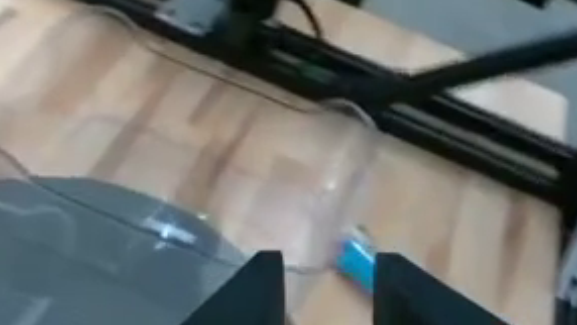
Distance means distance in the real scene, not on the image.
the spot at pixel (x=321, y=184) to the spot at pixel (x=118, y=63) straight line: 9.4 in
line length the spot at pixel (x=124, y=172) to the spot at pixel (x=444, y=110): 12.1 in
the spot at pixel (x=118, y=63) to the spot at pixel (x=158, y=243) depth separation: 4.9 in
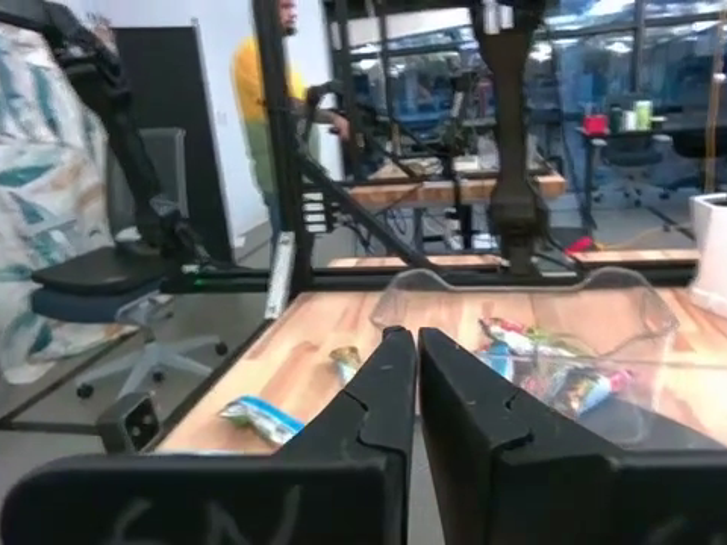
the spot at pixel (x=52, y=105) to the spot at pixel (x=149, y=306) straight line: 55.8 in
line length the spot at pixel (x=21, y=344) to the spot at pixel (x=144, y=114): 60.2 in
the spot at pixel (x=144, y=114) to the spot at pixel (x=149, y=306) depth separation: 44.8 in
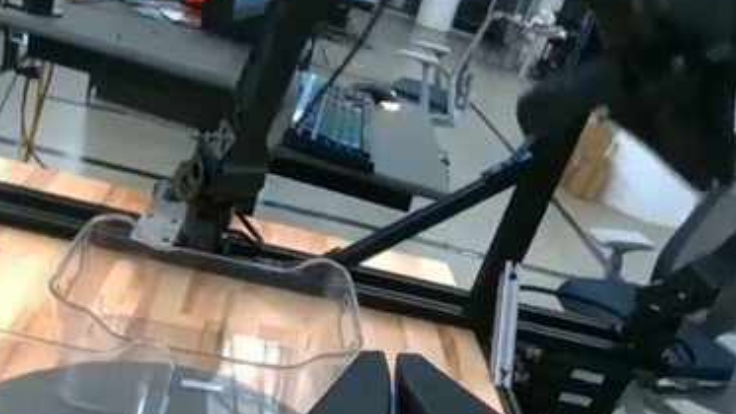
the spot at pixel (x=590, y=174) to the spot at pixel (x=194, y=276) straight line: 140.4 in
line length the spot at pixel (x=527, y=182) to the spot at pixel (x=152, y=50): 25.6 in
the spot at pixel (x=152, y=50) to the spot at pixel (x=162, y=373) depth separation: 17.2 in
